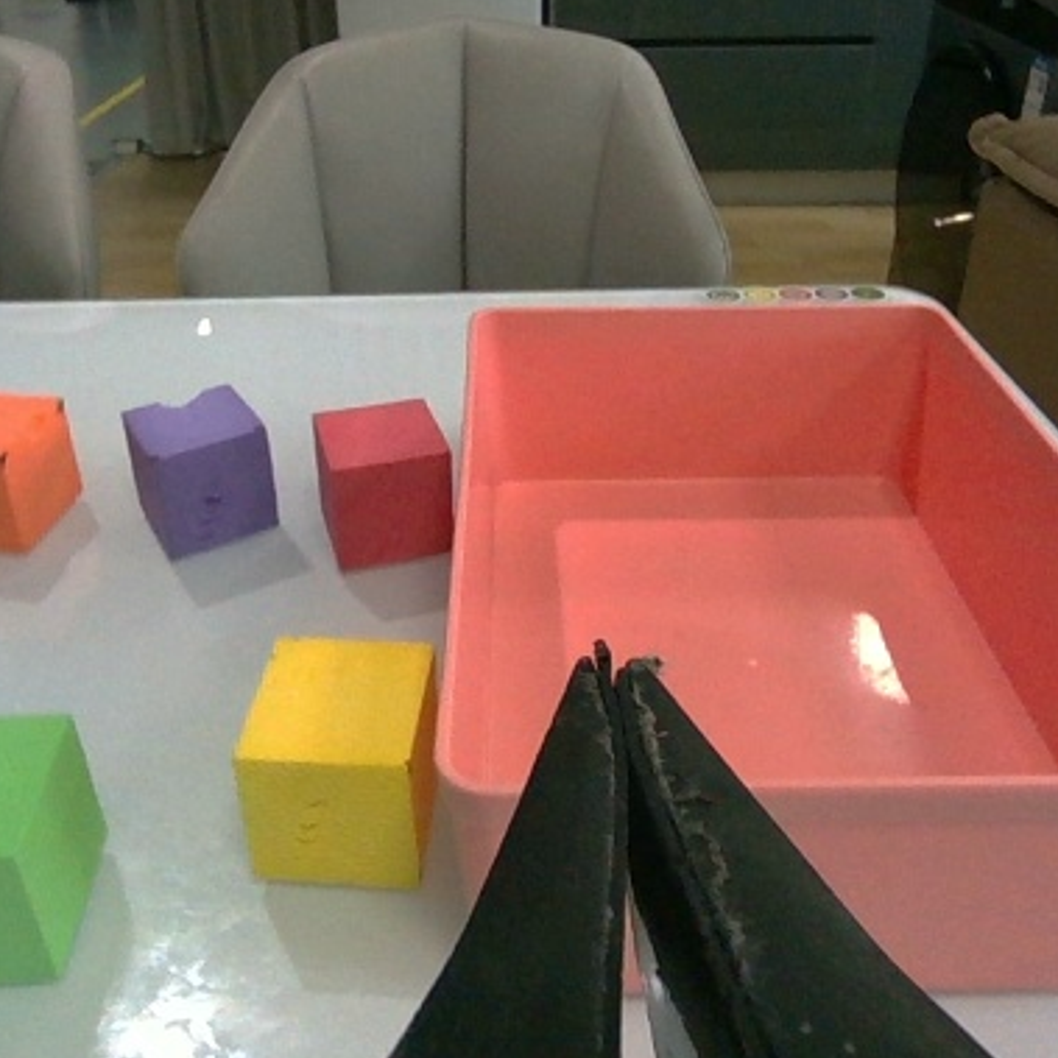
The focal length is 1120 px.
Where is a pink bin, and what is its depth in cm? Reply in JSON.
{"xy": [1014, 738], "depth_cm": 44.6}
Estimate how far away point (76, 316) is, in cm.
85.1
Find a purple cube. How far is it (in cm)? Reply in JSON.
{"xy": [202, 459], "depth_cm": 55.0}
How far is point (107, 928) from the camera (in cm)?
38.4
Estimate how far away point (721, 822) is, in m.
0.076
